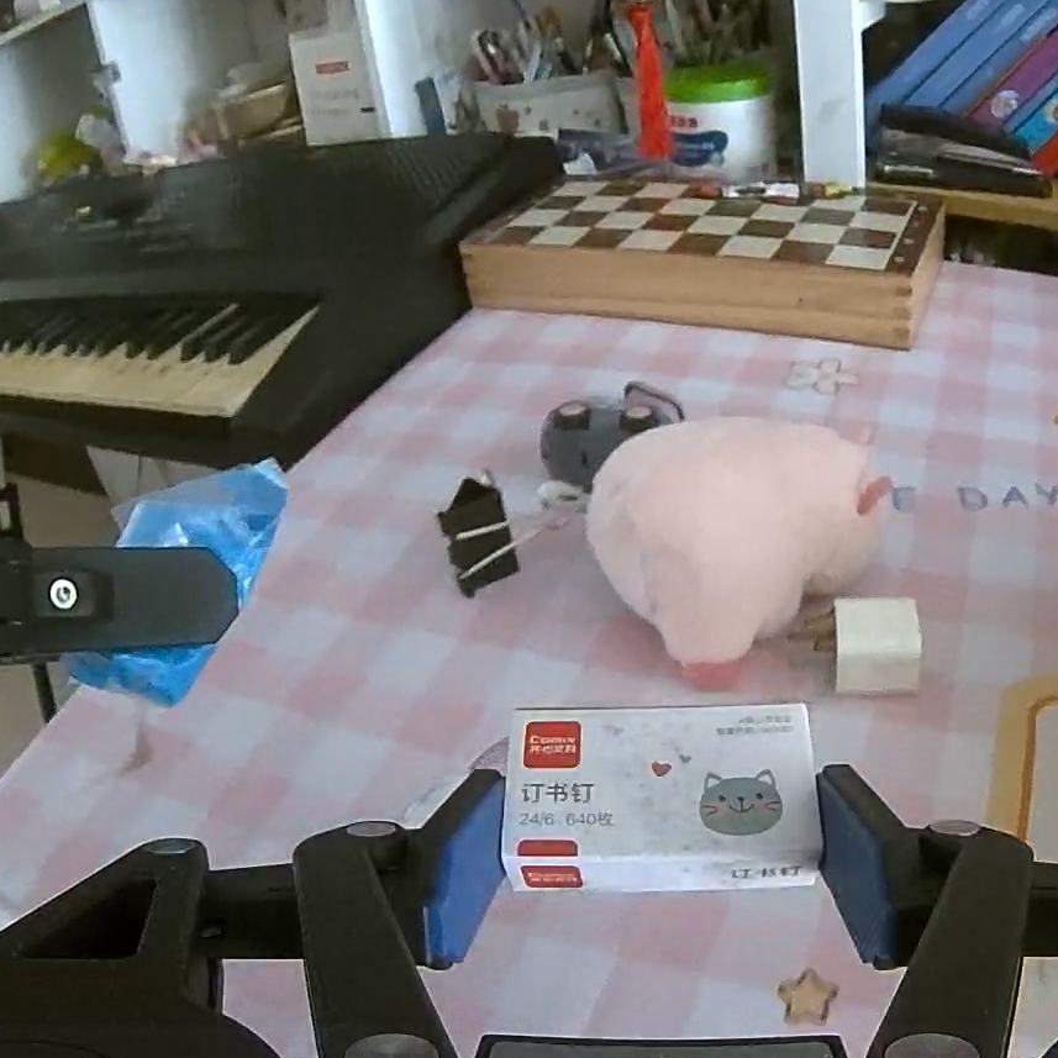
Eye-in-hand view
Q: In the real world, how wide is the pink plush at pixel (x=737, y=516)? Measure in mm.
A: 95mm
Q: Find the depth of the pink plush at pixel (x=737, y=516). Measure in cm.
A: 29.7cm
